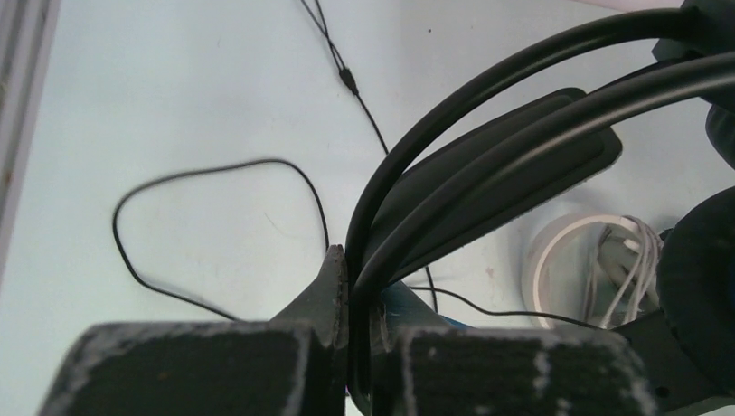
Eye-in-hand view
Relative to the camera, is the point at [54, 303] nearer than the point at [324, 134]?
Yep
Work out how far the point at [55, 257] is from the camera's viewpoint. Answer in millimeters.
363 millimeters
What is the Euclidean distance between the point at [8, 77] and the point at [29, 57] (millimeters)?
31 millimeters
